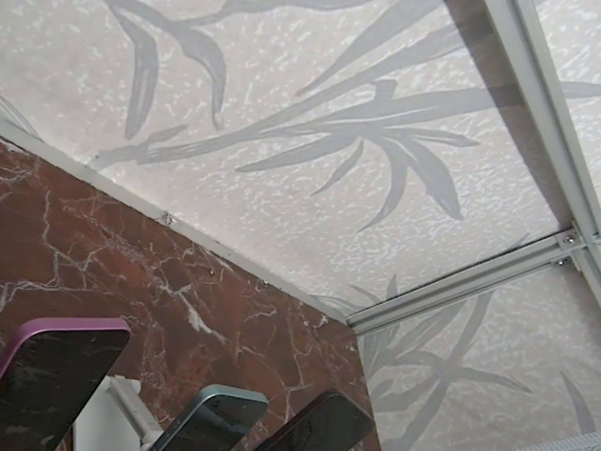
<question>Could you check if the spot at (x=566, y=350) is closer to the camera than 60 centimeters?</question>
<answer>no</answer>
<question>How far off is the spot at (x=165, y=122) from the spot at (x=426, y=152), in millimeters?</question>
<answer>315 millimeters</answer>
